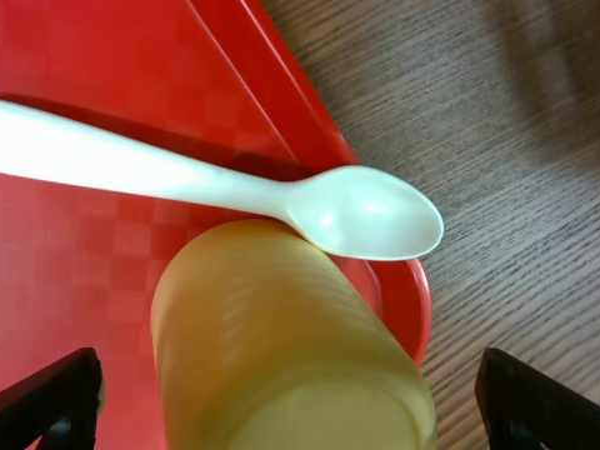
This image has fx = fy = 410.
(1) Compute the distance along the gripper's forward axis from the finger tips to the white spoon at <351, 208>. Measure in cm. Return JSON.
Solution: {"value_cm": 6.4}
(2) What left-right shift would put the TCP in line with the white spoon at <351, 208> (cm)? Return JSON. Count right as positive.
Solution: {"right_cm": 2.2}
